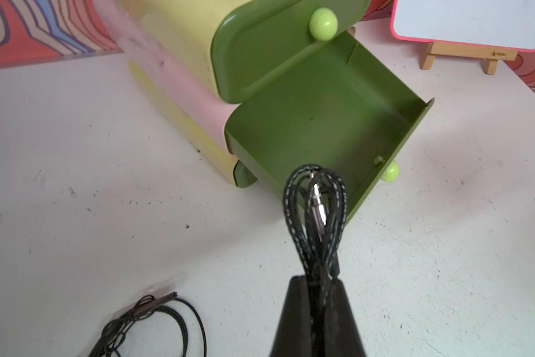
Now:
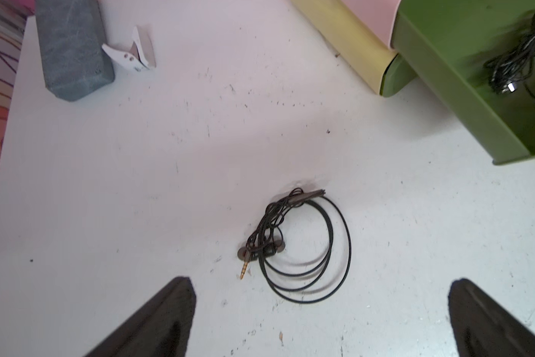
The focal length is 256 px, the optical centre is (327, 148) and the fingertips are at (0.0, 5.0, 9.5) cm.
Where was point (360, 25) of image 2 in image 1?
[206, 134]
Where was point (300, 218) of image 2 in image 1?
[149, 330]
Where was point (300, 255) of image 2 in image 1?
out of view
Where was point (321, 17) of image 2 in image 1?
[177, 121]
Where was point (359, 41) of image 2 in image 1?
[209, 145]
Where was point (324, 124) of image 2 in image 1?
[183, 219]
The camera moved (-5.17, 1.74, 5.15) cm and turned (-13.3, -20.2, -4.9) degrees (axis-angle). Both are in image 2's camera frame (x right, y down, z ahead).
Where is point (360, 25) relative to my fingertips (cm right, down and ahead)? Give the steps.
Same point in image 1: (206, 134)
Lens distortion: small
With the camera's turn undone = (206, 134) rotated by (13.3, 20.2, 4.9) degrees = (306, 70)
Disparity in x = 306 - 360 = -54 px
Pixels from centre = 306 - 327 = -21 px
Depth = (focal length * move right - pixels from centre * move ahead) / disparity = (256 * (-5.17) - (-21) * 5.15) / (-54) = (-1323.52 - (-108.15)) / (-54) = -1215.37 / (-54) = 22.5 cm
Right of the camera: about 3.0 cm
Down from the camera: about -10.1 cm
From the fingertips = (right, down, depth) - fingertips = (3.0, -10.1, 22.5) - (0.0, 5.0, 9.5) = (3.0, -15.1, 13.0) cm
If I closed now, would that point be between the fingertips? no
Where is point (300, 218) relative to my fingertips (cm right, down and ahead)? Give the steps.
Same point in image 1: (149, 330)
Lens distortion: small
With the camera's turn undone = (149, 330) rotated by (13.3, 20.2, 4.9) degrees = (263, 225)
Disparity in x = 263 - 300 = -37 px
Pixels from centre = 263 - 327 = -64 px
Depth = (focal length * move right - pixels from centre * move ahead) / disparity = (256 * (-5.17) - (-64) * 5.15) / (-37) = (-1323.52 - (-329.6)) / (-37) = -993.92 / (-37) = 26.9 cm
Right of the camera: about -2.8 cm
Down from the camera: about 6.9 cm
From the fingertips = (right, down, depth) - fingertips = (-2.8, 6.9, 26.9) - (0.0, 5.0, 9.5) = (-2.8, 1.9, 17.4) cm
If I closed now, would that point be between the fingertips? no
